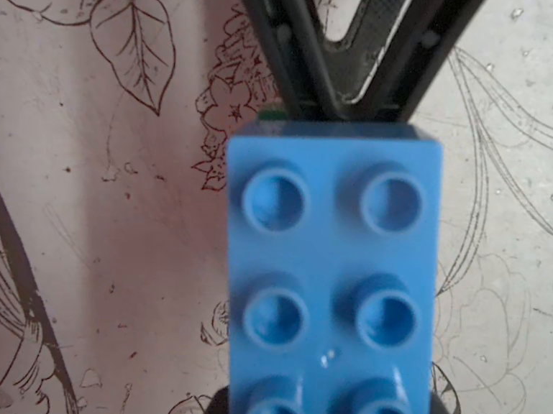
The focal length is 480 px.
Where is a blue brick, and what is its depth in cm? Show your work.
Location: (334, 191)
Endpoints: (230, 338), (432, 339)
Apparent size = √((432 - 230)² + (339 - 338)²) = 202 px
Physical size ≈ 3.3 cm
Distance = focal length · physical size / apparent size = 480 · 3.3 / 202 = 7.8 cm
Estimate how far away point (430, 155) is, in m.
0.074
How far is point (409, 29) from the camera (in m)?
0.087
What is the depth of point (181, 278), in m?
0.174
